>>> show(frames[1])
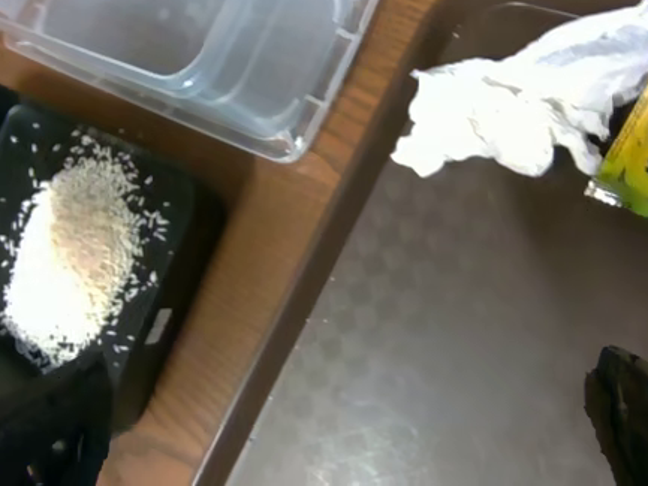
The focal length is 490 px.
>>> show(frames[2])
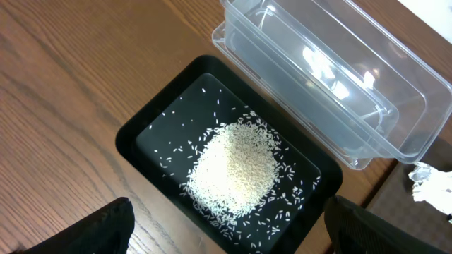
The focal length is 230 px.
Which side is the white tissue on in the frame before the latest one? Right.
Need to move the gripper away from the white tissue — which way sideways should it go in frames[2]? Left.
